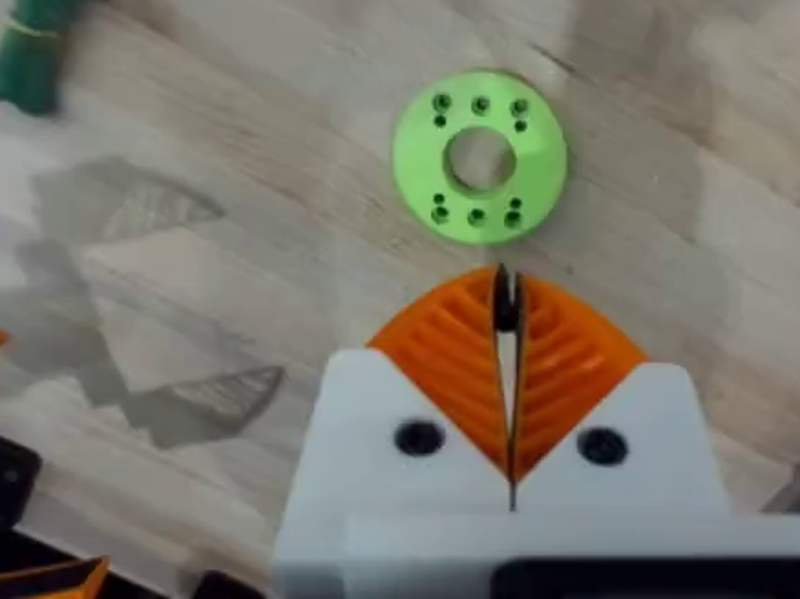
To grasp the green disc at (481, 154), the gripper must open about 9 centimetres.
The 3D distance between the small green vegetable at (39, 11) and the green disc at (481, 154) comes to 22 centimetres.
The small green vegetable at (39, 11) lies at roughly 32 centimetres from the camera.
